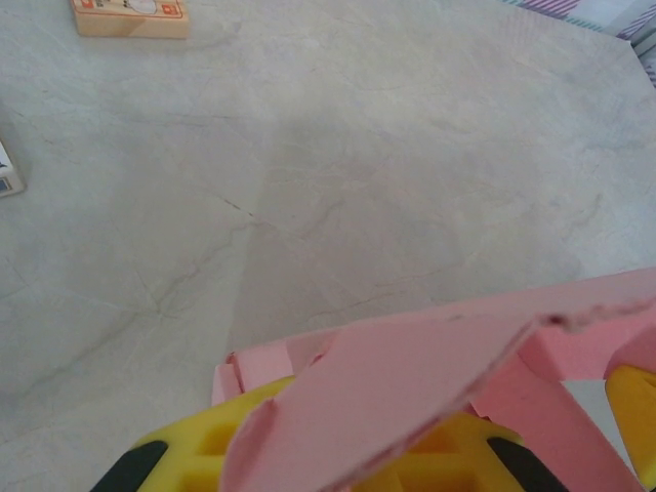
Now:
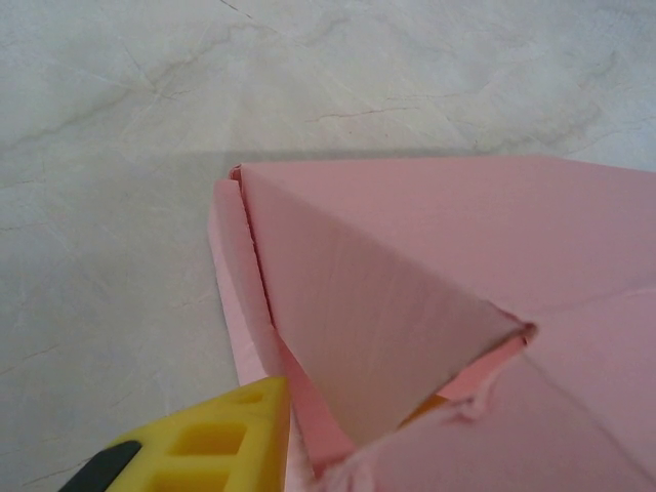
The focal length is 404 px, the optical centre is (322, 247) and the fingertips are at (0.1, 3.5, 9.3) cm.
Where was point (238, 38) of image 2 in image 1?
[239, 240]
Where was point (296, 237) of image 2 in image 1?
out of view
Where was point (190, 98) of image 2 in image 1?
[190, 315]
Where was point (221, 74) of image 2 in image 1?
[221, 283]
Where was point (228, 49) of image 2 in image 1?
[228, 254]
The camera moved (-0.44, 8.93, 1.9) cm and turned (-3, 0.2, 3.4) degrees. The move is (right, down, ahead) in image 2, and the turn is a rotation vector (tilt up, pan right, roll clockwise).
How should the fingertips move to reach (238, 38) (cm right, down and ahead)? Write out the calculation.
Match in image 1: (239, 240)
Lens distortion: small
Corrected for the turn = (239, 240) rotated by (3, -0.2, -3.4) degrees = (236, 224)
Disparity in y = 224 - 38 = 186 px
Pixels from centre = 224 - 247 = -23 px
Depth = (focal length * move down - pixels from centre * move ahead) / disparity = (404 * 8.93 - (-23) * 1.9) / 186 = (3607.72 - (-43.7)) / 186 = 3651.42 / 186 = 19.6 cm
Right of the camera = (x - centre x) * depth / focal length = (238 - 322) * 19.6 / 404 = -4.1 cm
Down from the camera = (y - centre y) * depth / focal length = (38 - 247) * 19.6 / 404 = -10.1 cm
Offset = (right, down, depth) - fingertips = (-4.1, -10.1, 19.6) - (0.1, 3.5, 9.3) = (-4.2, -13.6, 10.3) cm
Would closing now pinch that exact spot? no
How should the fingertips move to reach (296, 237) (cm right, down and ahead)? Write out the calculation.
Match in image 1: out of view, so can't triangulate
Depth ~ 10.1 cm
Right of the camera = (x - centre x) * depth / focal length = (296 - 322) * 10.1 / 404 = -0.6 cm
Down from the camera = (y - centre y) * depth / focal length = (237 - 247) * 10.1 / 404 = -0.2 cm
Offset = (right, down, depth) - fingertips = (-0.6, -0.2, 10.1) - (0.1, 3.5, 9.3) = (-0.7, -3.7, 0.8) cm
Would closing now pinch that exact spot? no
